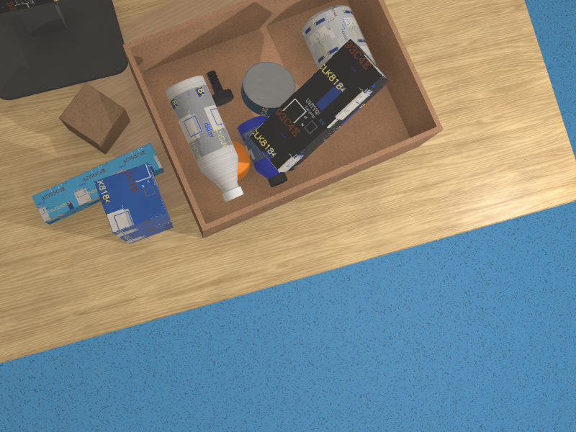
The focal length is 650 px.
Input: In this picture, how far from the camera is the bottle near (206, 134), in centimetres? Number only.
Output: 94.0
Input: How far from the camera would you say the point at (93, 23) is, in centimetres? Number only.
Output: 106.8
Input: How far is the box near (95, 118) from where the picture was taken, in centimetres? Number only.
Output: 98.6
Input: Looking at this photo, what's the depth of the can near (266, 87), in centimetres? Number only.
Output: 102.4
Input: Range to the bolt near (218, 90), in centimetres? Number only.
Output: 106.1
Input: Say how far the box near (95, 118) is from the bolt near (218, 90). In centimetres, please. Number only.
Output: 20.2
